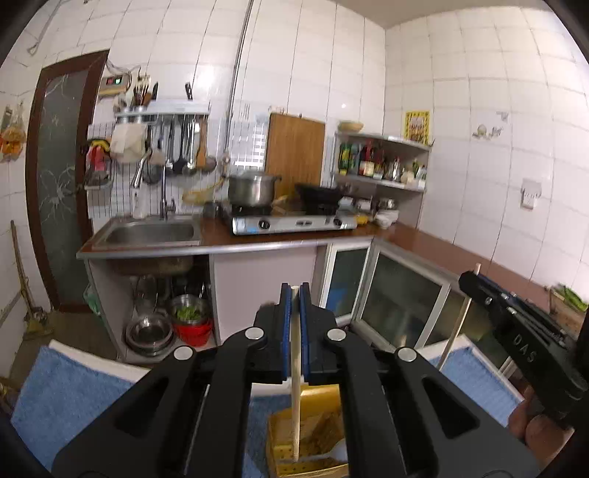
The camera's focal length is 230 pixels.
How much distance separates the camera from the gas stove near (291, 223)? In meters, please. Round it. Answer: 1.09 meters
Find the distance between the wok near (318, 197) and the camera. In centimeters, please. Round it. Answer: 126 centimeters
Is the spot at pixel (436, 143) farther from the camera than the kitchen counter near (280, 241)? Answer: yes
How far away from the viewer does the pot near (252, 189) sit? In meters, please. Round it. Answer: 1.07 meters
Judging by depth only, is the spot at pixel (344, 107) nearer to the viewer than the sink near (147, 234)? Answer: no
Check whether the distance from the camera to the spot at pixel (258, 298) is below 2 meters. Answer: yes
